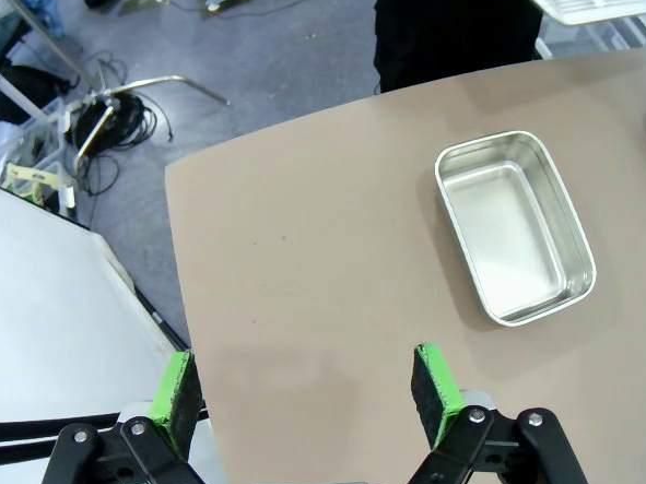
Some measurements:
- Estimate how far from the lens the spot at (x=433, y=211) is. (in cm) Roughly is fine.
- 41 centimeters.
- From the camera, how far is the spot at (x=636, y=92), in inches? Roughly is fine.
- 16 inches.
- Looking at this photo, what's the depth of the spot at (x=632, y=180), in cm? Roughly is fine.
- 39 centimeters.
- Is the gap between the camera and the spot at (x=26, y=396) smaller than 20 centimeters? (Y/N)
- N.
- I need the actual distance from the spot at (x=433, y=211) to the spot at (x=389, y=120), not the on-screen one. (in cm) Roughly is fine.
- 12 centimeters.
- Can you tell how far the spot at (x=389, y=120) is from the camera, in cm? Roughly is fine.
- 45 centimeters.
